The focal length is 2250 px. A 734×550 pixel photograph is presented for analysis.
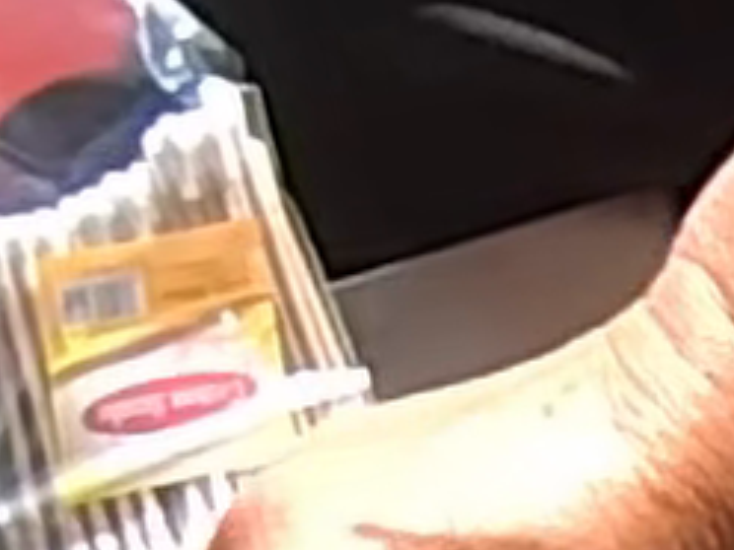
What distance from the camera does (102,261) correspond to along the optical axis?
388mm

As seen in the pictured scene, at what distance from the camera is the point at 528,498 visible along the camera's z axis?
0.965 ft

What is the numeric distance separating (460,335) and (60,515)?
7.4 cm

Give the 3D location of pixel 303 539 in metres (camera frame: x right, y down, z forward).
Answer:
(-0.008, 0.034, 0.295)

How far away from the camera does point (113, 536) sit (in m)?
0.373

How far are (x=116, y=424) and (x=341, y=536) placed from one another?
94mm

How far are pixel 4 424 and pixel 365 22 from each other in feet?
0.302

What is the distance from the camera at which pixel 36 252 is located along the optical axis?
39.0 centimetres

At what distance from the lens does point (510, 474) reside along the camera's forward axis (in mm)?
298

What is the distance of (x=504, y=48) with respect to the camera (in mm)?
379

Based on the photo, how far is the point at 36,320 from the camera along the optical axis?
0.386 m

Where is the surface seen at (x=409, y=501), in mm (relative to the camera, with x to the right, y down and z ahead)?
(6, 30, 297)

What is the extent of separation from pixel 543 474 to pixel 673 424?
18mm

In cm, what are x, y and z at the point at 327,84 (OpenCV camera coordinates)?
(-0.7, -3.3, 39.4)

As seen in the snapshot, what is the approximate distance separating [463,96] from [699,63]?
4.3 centimetres

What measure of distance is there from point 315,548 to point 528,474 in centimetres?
3.0

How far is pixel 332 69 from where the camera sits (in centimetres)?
39.2

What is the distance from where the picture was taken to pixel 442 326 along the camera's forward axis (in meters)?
0.390
